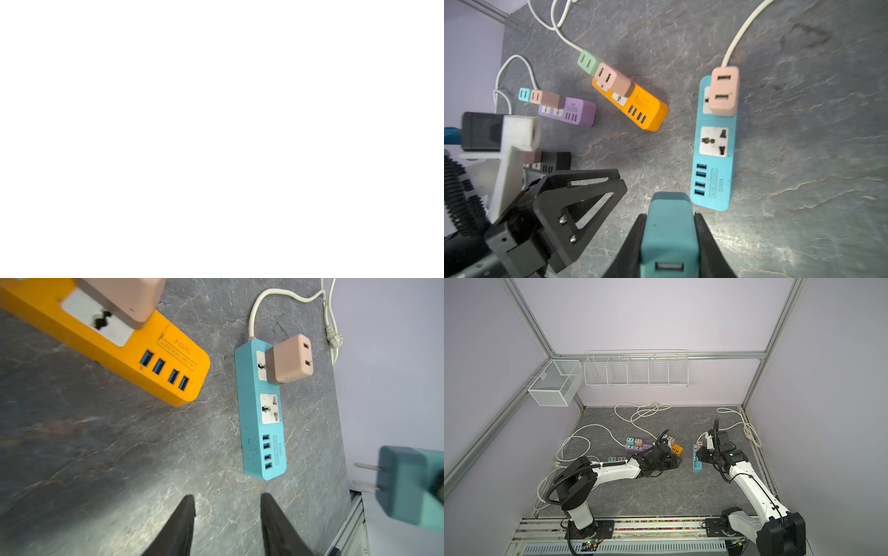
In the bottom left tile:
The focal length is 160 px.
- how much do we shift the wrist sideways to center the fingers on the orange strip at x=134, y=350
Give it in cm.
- Left: 6.2 cm.
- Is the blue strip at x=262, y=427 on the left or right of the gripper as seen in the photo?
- Right.
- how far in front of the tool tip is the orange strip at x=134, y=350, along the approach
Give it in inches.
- 2.2 in.
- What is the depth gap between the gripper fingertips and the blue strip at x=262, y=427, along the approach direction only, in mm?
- 95 mm.
